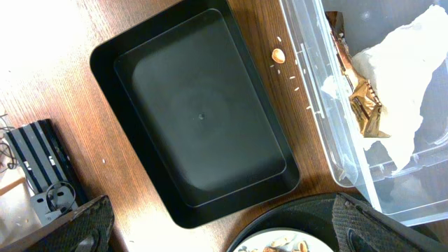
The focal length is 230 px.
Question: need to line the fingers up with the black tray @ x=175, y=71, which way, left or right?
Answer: left

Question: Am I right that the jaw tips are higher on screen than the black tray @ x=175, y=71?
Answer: no

